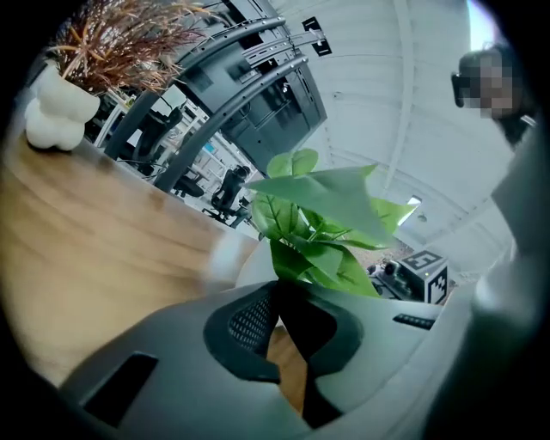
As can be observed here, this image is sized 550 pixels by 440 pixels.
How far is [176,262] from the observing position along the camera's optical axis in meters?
0.127

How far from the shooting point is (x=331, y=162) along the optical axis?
10.050ft

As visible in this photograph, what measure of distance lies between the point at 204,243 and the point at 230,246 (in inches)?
3.23

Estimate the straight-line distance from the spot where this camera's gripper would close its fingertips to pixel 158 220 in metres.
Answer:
0.192

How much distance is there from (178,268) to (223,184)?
7.475ft

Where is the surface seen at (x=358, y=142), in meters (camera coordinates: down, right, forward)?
(-1.458, 1.556, 1.987)

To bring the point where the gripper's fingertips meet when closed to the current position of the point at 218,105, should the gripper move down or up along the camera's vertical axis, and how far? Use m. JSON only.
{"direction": "up", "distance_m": 0.471}

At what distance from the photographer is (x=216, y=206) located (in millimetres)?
2090

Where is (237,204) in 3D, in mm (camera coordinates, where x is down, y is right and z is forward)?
(-259, -666, 2213)

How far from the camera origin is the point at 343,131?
2.037m

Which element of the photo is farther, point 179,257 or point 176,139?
point 176,139

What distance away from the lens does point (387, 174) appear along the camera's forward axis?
1.945 m

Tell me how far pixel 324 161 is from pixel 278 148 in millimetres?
2912

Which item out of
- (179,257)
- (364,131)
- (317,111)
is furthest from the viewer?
(364,131)

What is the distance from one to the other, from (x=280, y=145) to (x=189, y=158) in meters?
0.476

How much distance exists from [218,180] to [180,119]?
72.59 inches

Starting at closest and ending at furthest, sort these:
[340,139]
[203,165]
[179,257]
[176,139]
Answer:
[179,257] → [176,139] → [340,139] → [203,165]

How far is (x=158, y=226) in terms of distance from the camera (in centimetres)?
14.5

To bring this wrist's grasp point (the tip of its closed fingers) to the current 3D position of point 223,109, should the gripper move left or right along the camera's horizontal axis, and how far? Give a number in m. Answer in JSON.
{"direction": "left", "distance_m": 0.176}

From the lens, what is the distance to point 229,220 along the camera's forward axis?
104.09 inches

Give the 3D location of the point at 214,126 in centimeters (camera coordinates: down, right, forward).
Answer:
(-29.6, -19.5, 34.0)

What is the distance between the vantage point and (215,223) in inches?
12.68

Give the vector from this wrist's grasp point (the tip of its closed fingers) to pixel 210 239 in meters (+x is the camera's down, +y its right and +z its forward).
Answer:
(-0.015, -0.135, 0.128)

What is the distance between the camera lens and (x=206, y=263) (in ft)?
0.556

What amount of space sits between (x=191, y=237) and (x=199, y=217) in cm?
9.9

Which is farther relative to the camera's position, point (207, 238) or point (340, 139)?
point (340, 139)
